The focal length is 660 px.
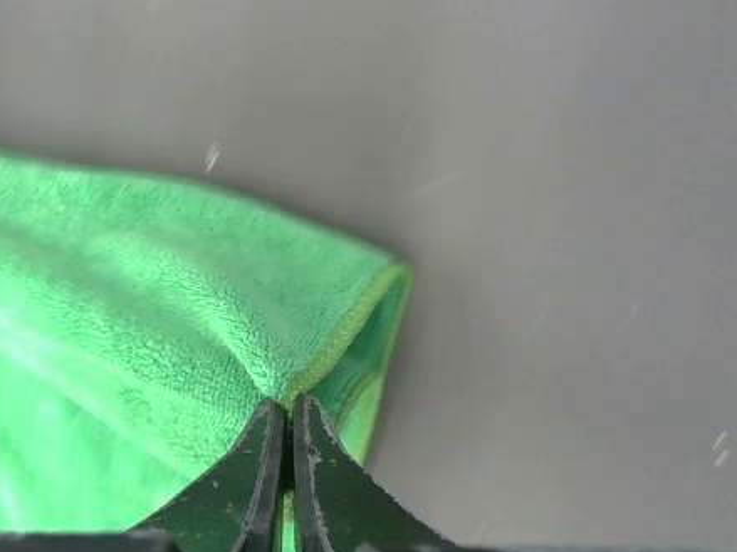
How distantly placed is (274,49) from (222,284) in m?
0.090

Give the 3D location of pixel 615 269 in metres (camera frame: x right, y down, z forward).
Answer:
(0.073, -0.002, 0.204)

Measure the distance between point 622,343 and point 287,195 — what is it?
114 millimetres

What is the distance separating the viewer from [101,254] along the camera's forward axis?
0.649ft

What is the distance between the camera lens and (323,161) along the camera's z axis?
0.219 metres

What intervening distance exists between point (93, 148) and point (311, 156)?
81 mm

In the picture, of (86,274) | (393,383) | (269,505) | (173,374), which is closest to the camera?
(269,505)

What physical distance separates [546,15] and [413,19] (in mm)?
40

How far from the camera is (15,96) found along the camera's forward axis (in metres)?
0.237

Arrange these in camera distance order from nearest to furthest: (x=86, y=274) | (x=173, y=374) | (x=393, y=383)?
(x=173, y=374), (x=86, y=274), (x=393, y=383)

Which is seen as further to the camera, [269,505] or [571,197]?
[571,197]

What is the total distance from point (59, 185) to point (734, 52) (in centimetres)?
21.3

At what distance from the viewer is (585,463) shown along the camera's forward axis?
7.99 inches

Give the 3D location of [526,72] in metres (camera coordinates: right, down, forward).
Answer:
(0.048, -0.062, 0.211)

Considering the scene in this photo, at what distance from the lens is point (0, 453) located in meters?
0.232

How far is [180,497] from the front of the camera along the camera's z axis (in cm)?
8.5

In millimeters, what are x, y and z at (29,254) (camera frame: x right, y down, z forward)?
(-106, -7, 197)

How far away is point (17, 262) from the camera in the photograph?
7.62 inches

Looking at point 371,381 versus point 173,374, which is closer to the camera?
point 173,374

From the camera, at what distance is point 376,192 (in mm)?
216

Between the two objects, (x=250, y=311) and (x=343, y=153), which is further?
(x=343, y=153)

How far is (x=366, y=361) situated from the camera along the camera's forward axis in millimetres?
191

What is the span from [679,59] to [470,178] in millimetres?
68
